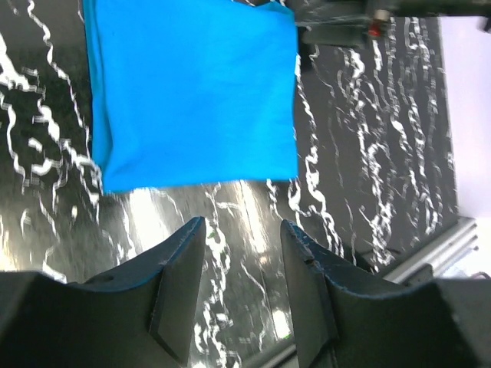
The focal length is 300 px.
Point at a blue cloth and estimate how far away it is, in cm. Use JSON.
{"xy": [193, 76], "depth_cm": 32.4}
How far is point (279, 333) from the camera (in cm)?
41.9
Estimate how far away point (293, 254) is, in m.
0.120
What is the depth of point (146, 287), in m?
0.065
